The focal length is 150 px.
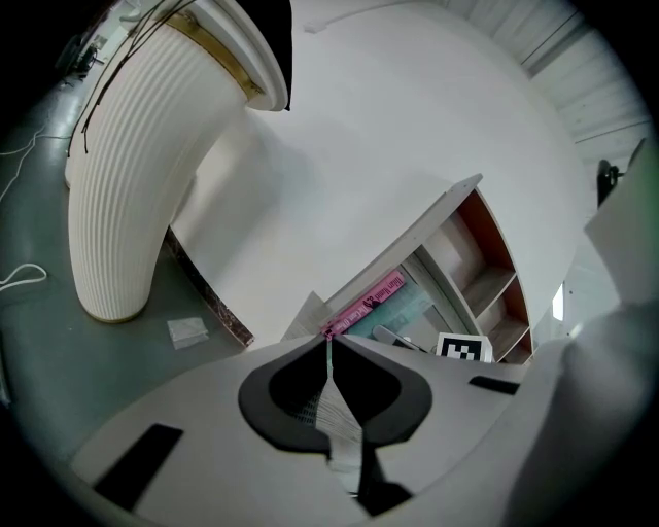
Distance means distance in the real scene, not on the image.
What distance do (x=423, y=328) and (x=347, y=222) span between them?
0.48 meters

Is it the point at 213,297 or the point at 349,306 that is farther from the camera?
the point at 213,297

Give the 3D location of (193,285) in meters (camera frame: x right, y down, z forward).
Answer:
(-0.629, 0.115, 0.587)

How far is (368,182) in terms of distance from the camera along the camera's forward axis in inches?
17.68

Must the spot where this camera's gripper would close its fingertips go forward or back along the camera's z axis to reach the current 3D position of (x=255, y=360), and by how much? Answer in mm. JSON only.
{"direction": "back", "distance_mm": 43}

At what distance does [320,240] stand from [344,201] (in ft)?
0.48

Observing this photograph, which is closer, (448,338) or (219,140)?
(448,338)

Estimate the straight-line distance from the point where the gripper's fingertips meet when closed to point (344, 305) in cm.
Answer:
27.5

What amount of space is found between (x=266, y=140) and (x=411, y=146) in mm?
508

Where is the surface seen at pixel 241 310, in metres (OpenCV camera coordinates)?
(-0.356, 0.203, 0.576)

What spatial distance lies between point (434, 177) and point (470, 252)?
28.9 centimetres

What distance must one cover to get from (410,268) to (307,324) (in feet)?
1.16

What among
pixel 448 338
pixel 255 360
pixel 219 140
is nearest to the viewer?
pixel 255 360

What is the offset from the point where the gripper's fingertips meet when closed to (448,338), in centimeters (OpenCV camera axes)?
(15.1, 4.9, 5.4)

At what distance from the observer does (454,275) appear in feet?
1.50

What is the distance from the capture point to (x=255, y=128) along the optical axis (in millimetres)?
459

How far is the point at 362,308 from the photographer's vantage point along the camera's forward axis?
0.34 meters

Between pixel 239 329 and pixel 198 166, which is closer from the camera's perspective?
pixel 198 166

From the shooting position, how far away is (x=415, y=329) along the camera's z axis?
50.5cm

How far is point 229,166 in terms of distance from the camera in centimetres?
49.7

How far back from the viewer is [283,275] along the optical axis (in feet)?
1.74

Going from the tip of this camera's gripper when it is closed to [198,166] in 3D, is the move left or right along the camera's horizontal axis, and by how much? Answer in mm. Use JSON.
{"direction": "left", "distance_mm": 319}

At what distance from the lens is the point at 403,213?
44.9 centimetres

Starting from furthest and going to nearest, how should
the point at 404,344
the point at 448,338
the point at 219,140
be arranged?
the point at 219,140, the point at 404,344, the point at 448,338

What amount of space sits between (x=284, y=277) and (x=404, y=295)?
1.265 feet

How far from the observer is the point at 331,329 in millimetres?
364

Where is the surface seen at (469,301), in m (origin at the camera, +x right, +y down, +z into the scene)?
(0.468, 0.134, 0.406)
